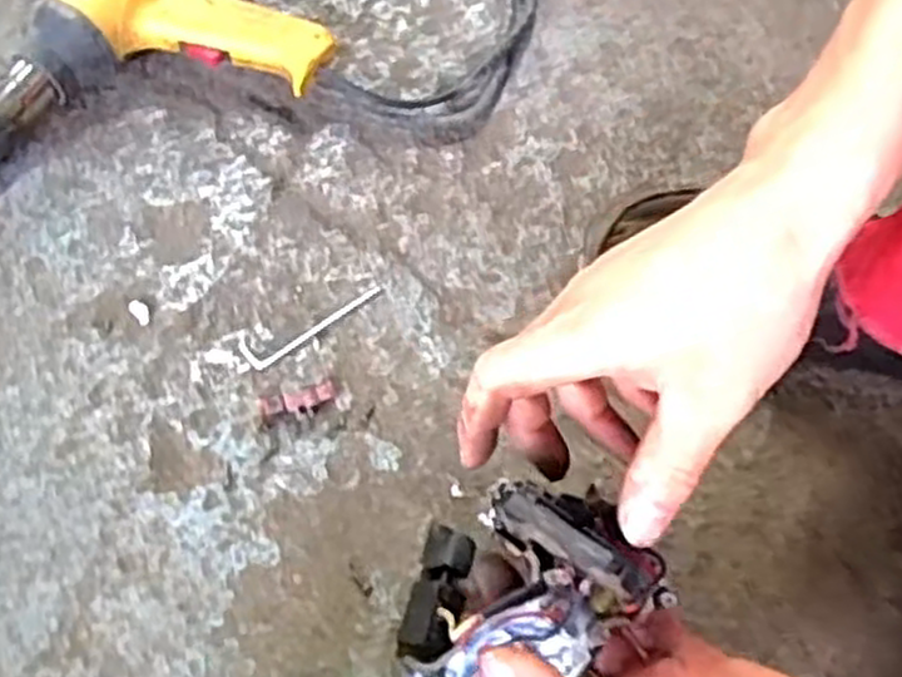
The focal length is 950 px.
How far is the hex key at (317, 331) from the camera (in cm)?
53.6
